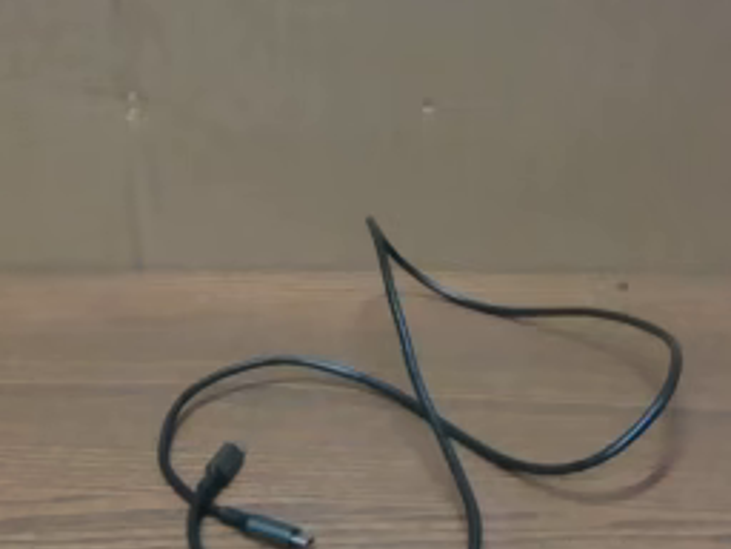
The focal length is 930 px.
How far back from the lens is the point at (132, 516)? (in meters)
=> Close to 0.393 meters.
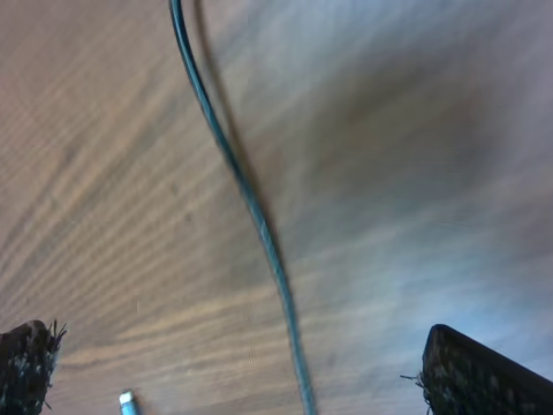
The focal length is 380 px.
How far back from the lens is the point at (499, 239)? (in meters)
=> Close to 0.165 meters.
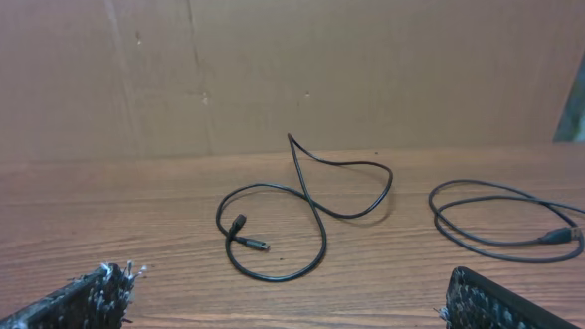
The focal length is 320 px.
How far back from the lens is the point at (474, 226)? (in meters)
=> Close to 0.400 meters.
